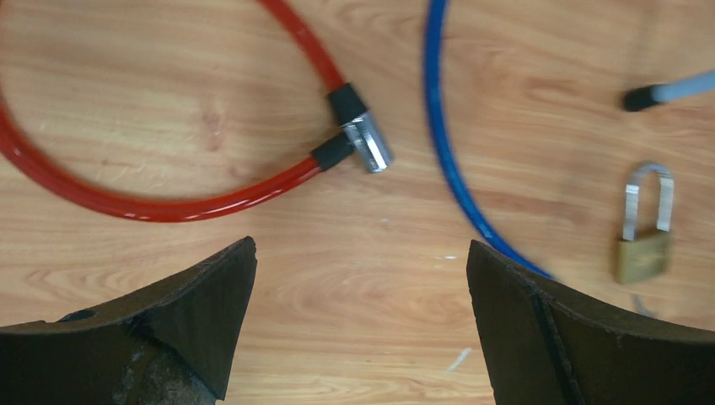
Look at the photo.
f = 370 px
### Should the jaws be shifted right to match up with the brass padlock?
(a) No
(b) Yes
(b) Yes

### Approach-axis distance from fingertips to the brass padlock, please.
(a) 0.05 meters
(b) 0.02 meters
(c) 0.10 meters
(d) 0.01 meters
(c) 0.10 meters

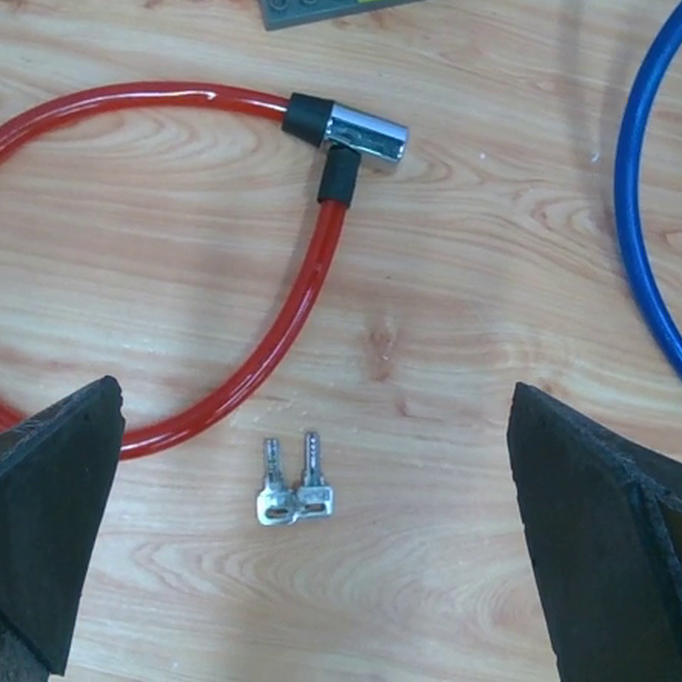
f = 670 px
### Should the jaws be shifted right to match up with the small key at x=277, y=505?
(a) Yes
(b) No
(b) No

### Approach-axis distance from fingertips to the small key at x=277, y=505, please.
(a) 0.11 meters
(b) 0.23 meters
(c) 0.05 meters
(c) 0.05 meters

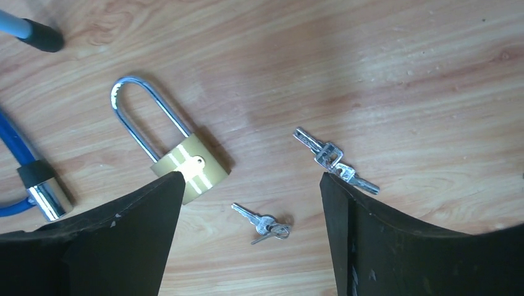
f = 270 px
### Should the jaws be shifted right to match up with the brass padlock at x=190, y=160?
(a) No
(b) Yes
(a) No

### Approach-axis distance from fingertips to the brass padlock, please.
(a) 0.10 meters
(b) 0.05 meters
(b) 0.05 meters

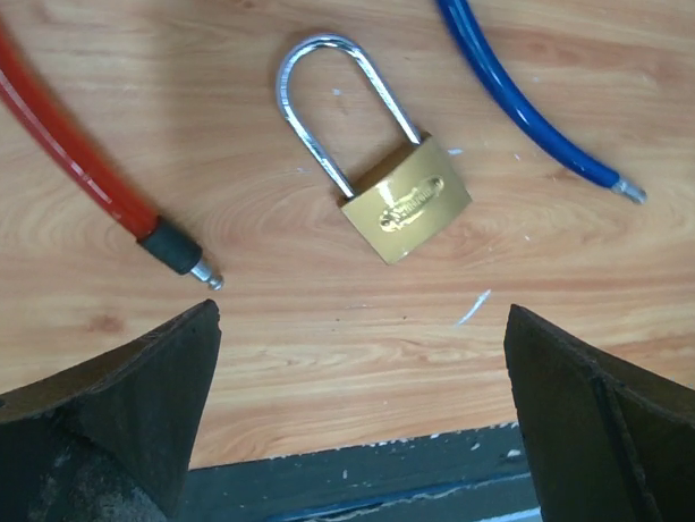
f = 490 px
### Should the jaws be shifted right to match up with the shackle?
(a) No
(b) Yes
(a) No

### Approach-axis distance from fingertips to the brass padlock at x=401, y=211, please.
(a) 0.10 meters
(b) 0.03 meters
(c) 0.06 meters
(d) 0.17 meters
(a) 0.10 meters

